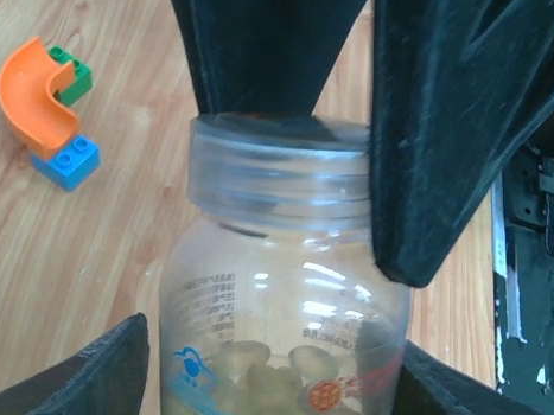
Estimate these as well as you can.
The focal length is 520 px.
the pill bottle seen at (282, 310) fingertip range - 6 cm.
